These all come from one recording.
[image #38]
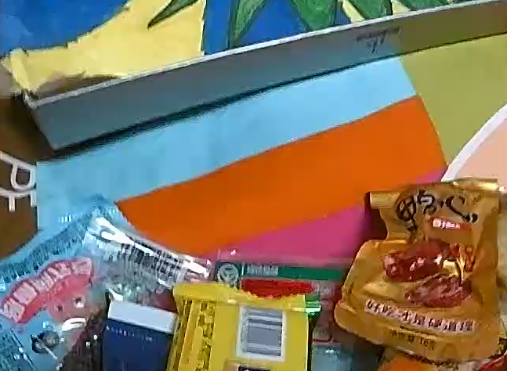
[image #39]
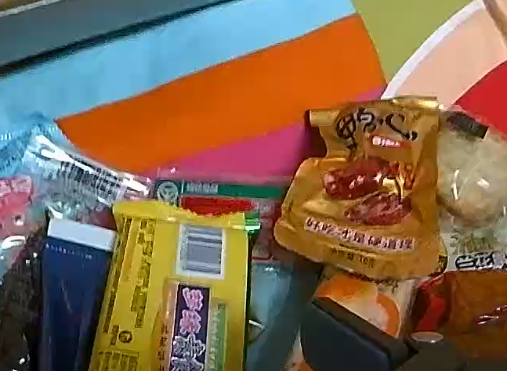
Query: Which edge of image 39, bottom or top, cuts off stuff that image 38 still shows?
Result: top
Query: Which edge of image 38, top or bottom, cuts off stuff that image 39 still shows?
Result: bottom
